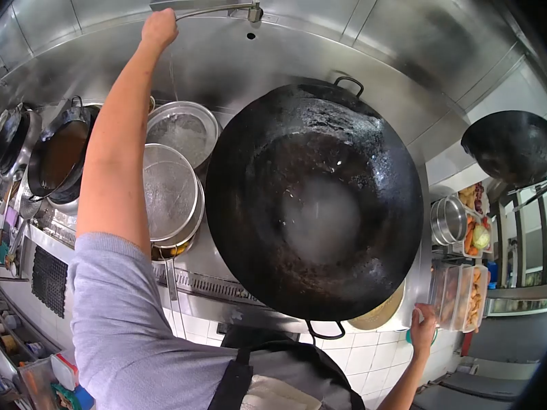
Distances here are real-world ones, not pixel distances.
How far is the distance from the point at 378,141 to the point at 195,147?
2.145 feet

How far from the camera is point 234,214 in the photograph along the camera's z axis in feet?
1.81

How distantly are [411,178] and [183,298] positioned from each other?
2.879 ft

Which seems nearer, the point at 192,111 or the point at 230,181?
the point at 230,181

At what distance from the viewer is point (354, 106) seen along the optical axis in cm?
62.2

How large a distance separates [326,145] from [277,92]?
0.836 feet

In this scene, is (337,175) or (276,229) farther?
(337,175)

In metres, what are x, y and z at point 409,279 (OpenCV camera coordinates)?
(0.665, 0.355, 0.813)

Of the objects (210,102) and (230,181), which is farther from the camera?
(210,102)

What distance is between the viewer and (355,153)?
716 millimetres

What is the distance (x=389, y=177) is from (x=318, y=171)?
10.71 inches

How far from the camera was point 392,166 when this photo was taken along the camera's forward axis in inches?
26.31

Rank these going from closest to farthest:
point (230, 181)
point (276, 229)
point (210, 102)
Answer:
point (230, 181)
point (276, 229)
point (210, 102)

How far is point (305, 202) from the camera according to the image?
27.28 inches

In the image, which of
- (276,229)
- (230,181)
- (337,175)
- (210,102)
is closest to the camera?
(230,181)

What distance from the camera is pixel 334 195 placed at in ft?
2.39

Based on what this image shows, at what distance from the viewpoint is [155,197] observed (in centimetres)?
52.9

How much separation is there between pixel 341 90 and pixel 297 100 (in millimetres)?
154

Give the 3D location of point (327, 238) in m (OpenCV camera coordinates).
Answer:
(0.180, 0.111, 0.683)

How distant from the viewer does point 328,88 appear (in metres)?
0.58

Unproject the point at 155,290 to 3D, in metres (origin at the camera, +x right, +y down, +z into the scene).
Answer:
(-0.128, 0.095, 0.191)

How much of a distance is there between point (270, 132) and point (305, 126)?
128 millimetres

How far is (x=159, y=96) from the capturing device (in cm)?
78.5
